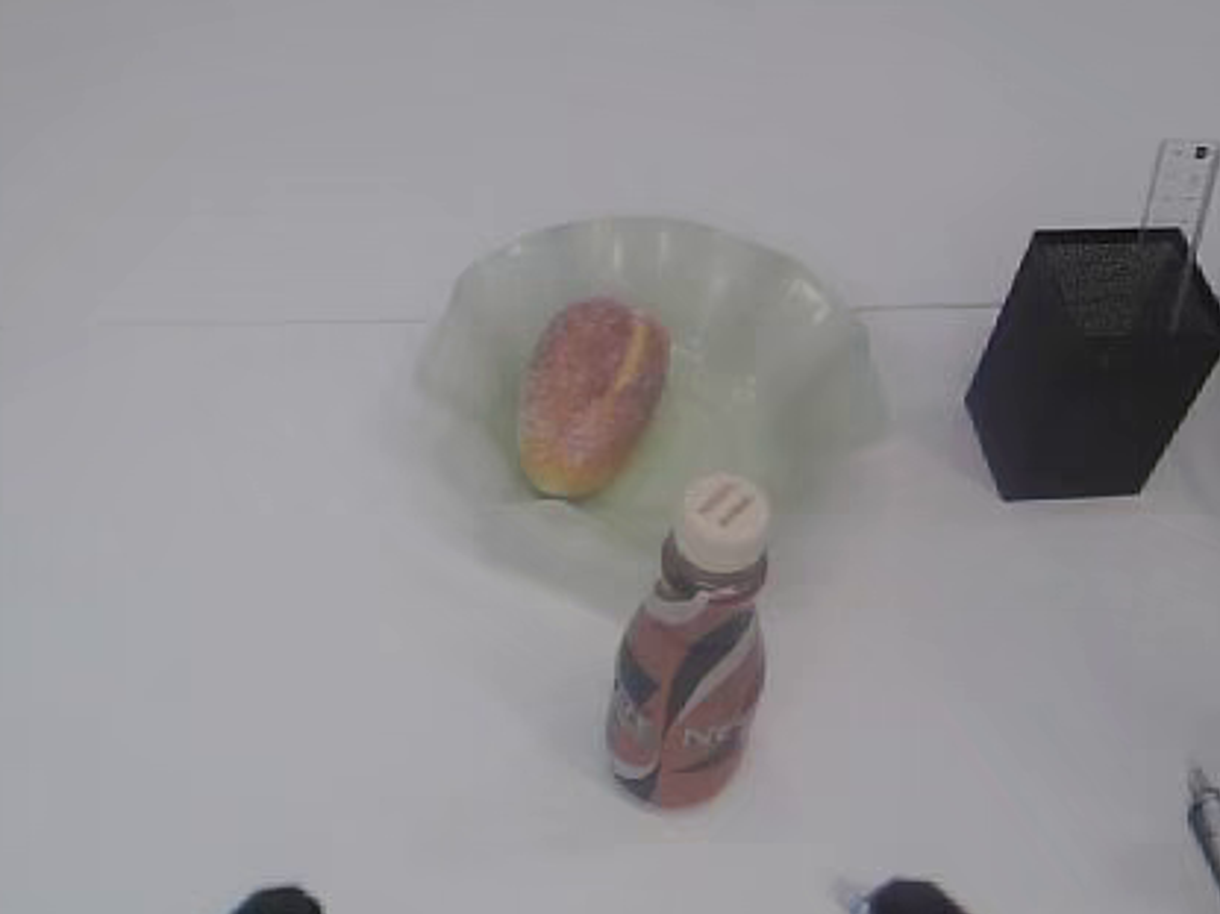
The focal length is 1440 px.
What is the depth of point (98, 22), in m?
0.896
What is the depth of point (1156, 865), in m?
0.596
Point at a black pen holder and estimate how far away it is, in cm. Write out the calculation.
Location: (1112, 333)
Edges: (1043, 498), (1155, 230)
Apparent size = √((1155 − 1043)² + (498 − 230)²) = 290 px
Physical size ≈ 13.1 cm
Distance = focal length × physical size ÷ apparent size = 1440 × 13.1 ÷ 290 = 65.0 cm
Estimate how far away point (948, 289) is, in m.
0.795
